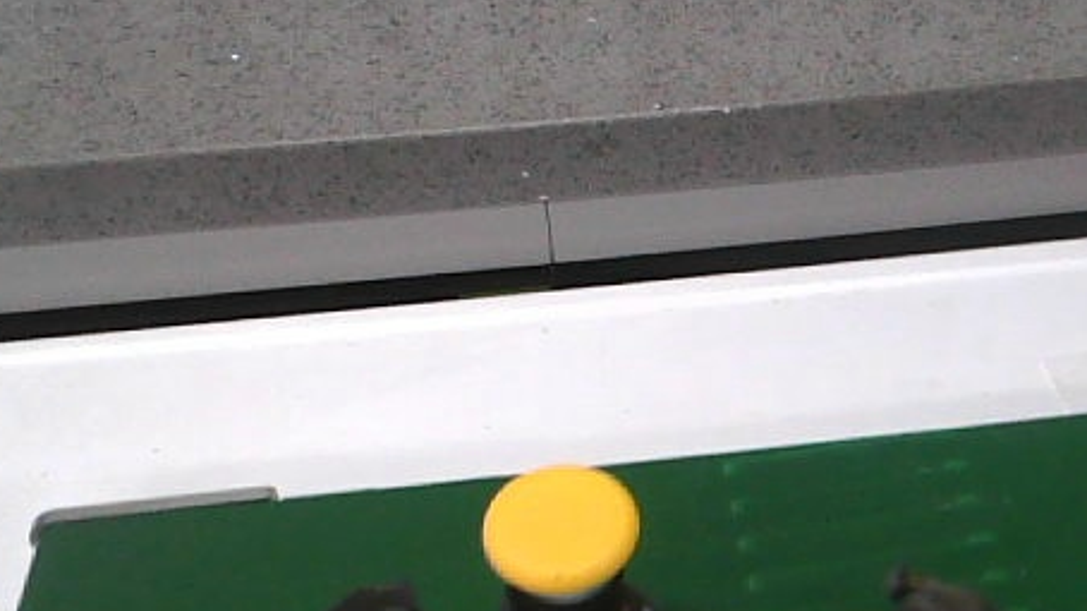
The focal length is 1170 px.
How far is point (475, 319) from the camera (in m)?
0.543
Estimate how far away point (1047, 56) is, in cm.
50.4
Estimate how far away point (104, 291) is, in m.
0.539
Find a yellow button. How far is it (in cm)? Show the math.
Location: (561, 528)
Edges: (484, 530), (638, 530)
Size in the image = 638 − 484 = 154 px
True size ≈ 3.9 cm
Distance = focal length × true size ÷ size in the image = 1170 × 3.9 ÷ 154 = 29.6 cm
